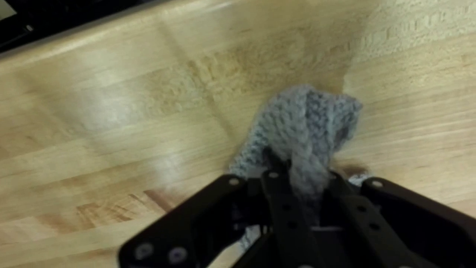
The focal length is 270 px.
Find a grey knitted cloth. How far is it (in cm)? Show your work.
Pixel: (290, 119)
Opposite edges: (251, 126), (329, 160)
Apparent size = √((329 − 251)² + (160 − 126)²) = 85 px
Physical size ≈ 4.5 cm
Depth = focal length × physical size / apparent size = 270 × 4.5 / 85 = 14.3 cm
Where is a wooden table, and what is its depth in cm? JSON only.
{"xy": [122, 130], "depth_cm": 16.2}
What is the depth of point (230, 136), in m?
0.165
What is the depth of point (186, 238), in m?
0.086
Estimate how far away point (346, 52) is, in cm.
13.5
